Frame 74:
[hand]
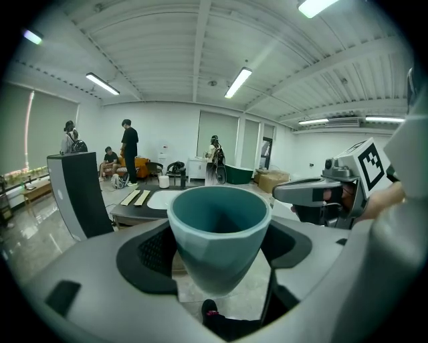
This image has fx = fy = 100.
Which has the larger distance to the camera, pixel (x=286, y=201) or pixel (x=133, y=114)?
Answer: pixel (x=133, y=114)
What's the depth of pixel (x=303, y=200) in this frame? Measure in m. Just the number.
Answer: 0.11
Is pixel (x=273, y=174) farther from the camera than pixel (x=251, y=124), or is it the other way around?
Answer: pixel (x=251, y=124)
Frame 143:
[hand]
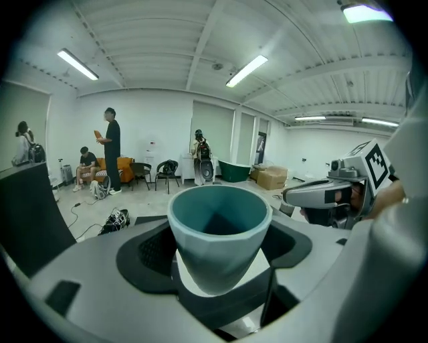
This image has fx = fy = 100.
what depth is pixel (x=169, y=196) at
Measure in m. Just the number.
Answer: 1.99
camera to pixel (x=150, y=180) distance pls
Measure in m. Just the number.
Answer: 2.45
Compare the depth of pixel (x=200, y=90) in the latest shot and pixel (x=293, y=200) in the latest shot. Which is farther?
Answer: pixel (x=200, y=90) in the latest shot
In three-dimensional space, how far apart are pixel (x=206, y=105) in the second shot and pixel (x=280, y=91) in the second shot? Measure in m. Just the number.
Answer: 2.14
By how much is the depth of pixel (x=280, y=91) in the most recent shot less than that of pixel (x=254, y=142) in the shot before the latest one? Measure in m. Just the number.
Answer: 2.14
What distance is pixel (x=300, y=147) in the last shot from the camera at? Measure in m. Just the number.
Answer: 3.80
